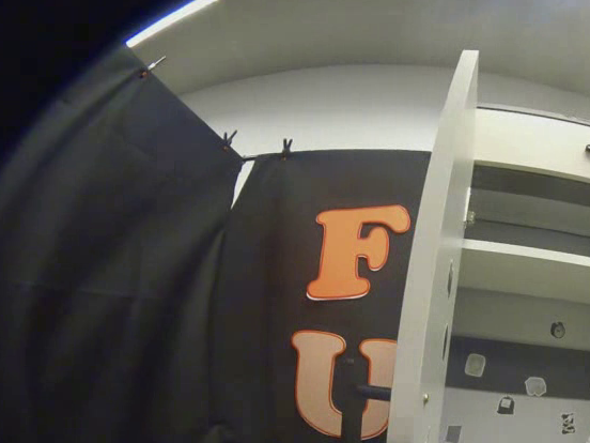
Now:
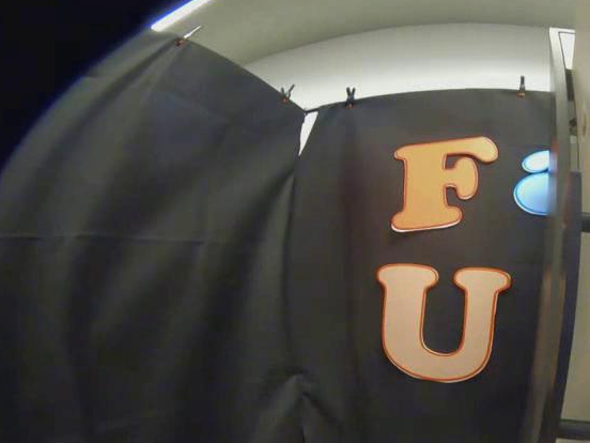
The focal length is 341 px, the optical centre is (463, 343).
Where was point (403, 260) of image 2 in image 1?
[315, 327]
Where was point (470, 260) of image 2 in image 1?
[375, 331]
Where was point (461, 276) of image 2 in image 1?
[366, 346]
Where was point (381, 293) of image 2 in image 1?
[295, 357]
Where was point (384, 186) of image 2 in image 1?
[305, 249]
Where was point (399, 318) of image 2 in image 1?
[310, 381]
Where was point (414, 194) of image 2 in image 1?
[329, 262]
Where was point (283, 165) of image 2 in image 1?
[216, 219]
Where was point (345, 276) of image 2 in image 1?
[265, 335]
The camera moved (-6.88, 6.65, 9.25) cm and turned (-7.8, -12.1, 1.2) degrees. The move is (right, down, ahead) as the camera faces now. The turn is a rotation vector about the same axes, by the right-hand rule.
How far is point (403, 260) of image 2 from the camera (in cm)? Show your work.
Same point in image 1: (315, 327)
Lens distortion: too large to triangulate
Estimated depth ≈ 87.4 cm
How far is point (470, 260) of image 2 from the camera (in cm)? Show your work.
Same point in image 1: (375, 331)
Lens distortion: too large to triangulate
Estimated depth ≈ 84.0 cm
